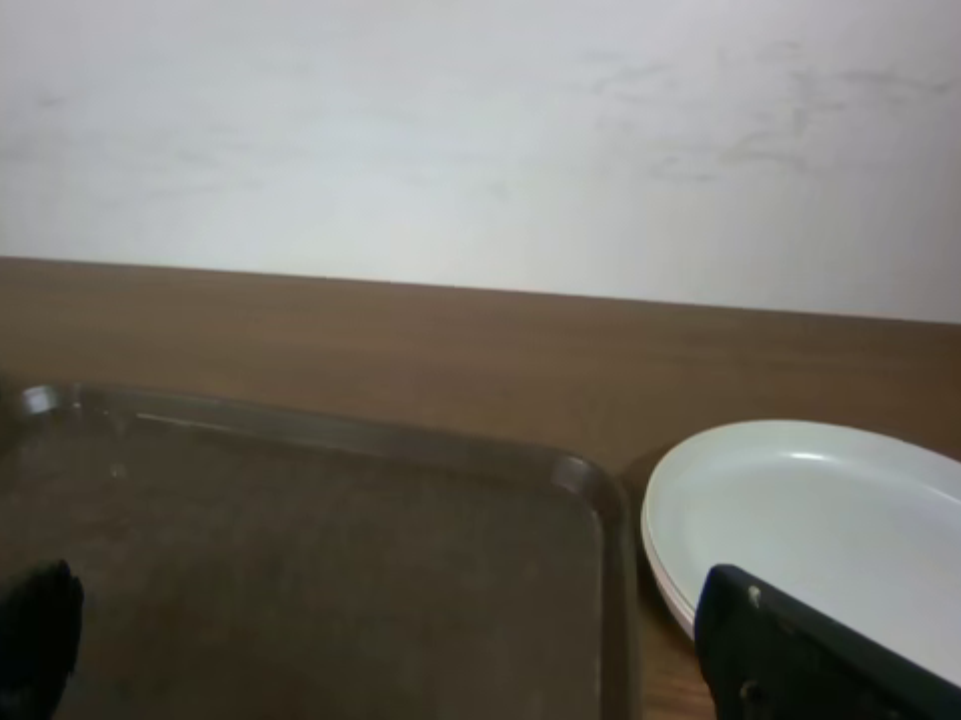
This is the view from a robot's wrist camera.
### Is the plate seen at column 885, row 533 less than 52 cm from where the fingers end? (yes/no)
Yes.

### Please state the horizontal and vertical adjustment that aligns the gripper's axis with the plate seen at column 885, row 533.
Shift 256 mm to the right and 148 mm down.

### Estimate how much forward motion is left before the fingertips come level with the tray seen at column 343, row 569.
177 mm more.

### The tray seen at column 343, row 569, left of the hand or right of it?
Left, that's it.

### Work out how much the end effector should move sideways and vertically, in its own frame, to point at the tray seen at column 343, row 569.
The sideways and vertical offset from the gripper's axis to the tray seen at column 343, row 569 is 22 mm to the left and 157 mm down.

